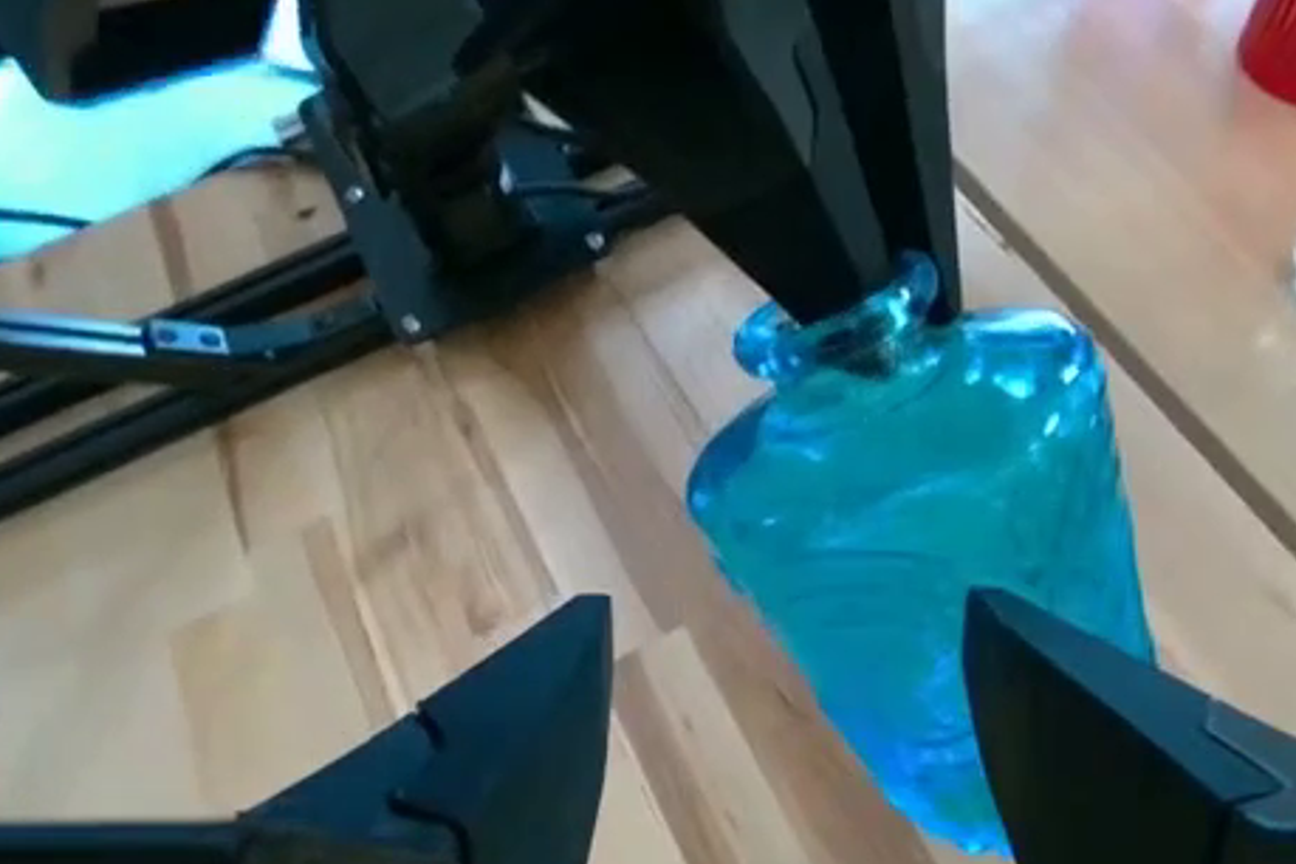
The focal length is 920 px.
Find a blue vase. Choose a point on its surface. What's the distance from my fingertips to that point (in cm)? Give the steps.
Where the fingertips would meet: at (792, 628), depth ≈ 10.9 cm
Blue vase: at (907, 481), depth ≈ 12.6 cm
Forward = object depth - fingertip depth = 12.6 - 10.9 = 1.7 cm
Right of the fingertips ≈ 1.7 cm
Down from the fingertips ≈ -1.7 cm
Total distance = √(forward² + right² + down²) = √(1.7² + 1.7² + (-1.7)²) = 2.9 cm
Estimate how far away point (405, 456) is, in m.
0.470
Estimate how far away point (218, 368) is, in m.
0.458
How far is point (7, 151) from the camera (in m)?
0.609
